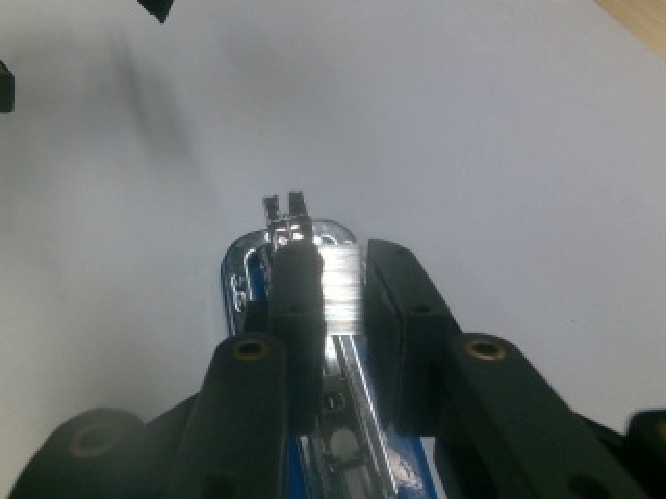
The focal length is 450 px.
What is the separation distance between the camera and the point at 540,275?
0.191 m

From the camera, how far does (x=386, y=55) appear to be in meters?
0.275

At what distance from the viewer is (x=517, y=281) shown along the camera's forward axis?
7.46 inches

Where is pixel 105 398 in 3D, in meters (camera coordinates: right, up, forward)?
(-0.083, -0.054, 0.158)

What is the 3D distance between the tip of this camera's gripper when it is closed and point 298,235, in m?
0.047

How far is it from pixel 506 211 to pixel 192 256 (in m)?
0.141

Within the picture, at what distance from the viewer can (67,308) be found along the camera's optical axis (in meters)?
0.177

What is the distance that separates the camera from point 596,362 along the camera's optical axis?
0.171 metres

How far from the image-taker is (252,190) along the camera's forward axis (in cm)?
21.4

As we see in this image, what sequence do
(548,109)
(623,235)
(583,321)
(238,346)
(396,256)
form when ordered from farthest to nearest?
(548,109), (623,235), (583,321), (396,256), (238,346)

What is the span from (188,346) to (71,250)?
74mm

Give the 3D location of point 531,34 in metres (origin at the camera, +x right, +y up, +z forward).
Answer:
(0.122, 0.133, 0.288)

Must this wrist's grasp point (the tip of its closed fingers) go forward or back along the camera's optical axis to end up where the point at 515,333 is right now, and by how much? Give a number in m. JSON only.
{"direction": "forward", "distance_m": 0.064}

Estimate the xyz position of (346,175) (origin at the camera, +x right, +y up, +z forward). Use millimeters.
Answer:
(6, 36, 220)

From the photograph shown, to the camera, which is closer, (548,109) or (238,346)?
(238,346)

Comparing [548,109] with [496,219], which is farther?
[548,109]

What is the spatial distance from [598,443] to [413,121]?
21.0 cm

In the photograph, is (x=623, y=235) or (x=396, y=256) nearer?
(x=396, y=256)

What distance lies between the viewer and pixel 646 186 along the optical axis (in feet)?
0.720

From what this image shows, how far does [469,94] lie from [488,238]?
9.7cm

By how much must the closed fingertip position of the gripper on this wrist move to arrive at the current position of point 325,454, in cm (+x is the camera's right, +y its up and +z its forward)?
(-0.2, -4.9, 1.0)

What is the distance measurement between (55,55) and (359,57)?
194mm

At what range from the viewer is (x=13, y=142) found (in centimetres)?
23.0

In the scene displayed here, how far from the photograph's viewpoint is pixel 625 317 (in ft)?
0.596

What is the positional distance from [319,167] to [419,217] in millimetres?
55

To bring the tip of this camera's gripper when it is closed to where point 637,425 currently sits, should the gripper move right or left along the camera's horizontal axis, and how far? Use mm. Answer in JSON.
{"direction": "right", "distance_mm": 38}

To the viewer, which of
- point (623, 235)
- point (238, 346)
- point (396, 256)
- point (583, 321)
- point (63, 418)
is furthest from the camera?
point (623, 235)
